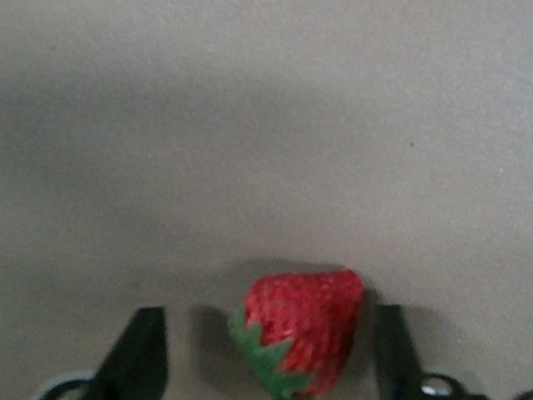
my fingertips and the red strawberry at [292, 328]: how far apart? 1.0 inches.
